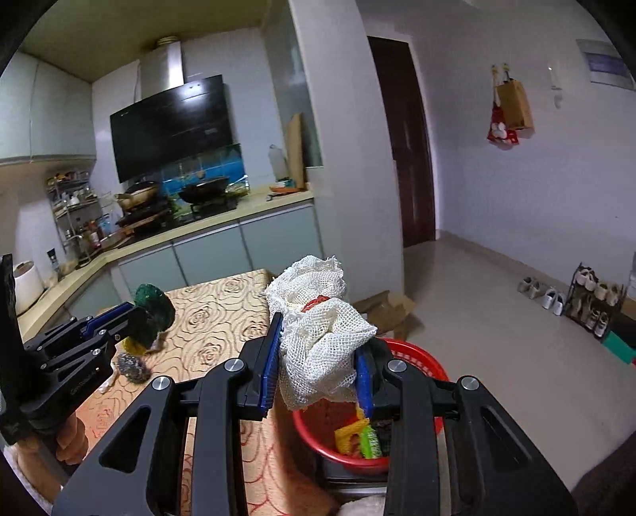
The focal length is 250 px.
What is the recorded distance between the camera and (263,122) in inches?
57.43

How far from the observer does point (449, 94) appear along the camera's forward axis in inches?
57.44

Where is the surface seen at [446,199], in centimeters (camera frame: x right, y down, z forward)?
(123.2, -58.0, 203.5)

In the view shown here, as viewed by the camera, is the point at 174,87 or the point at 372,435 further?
the point at 174,87

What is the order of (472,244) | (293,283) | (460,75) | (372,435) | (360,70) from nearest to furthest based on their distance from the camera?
(293,283) → (372,435) → (360,70) → (460,75) → (472,244)

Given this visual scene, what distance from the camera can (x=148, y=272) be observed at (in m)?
1.051

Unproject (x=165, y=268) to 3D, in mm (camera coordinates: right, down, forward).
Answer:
(-765, 40, 1075)

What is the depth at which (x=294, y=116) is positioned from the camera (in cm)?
108.6

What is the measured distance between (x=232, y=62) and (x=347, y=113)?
3.715ft

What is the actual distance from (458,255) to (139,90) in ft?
9.212

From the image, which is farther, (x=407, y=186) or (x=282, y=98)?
(x=407, y=186)

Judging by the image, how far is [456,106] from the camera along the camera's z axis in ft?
4.805

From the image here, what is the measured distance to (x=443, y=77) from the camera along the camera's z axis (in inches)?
55.63

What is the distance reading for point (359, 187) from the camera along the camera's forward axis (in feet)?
3.156

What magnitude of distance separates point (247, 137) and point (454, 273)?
1.788m

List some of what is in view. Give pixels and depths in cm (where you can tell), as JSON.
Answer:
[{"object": "crumpled white mesh cloth", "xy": [318, 334]}, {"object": "steel wool ball", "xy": [133, 365], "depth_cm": 30.9}, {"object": "red basket", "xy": [417, 357], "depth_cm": 31.4}]

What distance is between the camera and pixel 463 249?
6.370ft

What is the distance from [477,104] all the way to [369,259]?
153.4 centimetres
